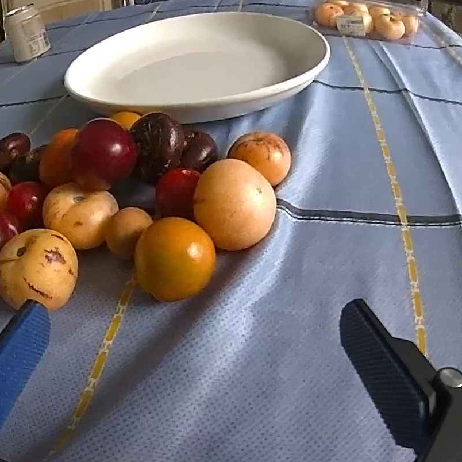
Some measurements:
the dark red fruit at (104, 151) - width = 4 cm
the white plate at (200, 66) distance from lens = 35 cm
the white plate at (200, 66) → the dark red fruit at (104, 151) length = 21 cm
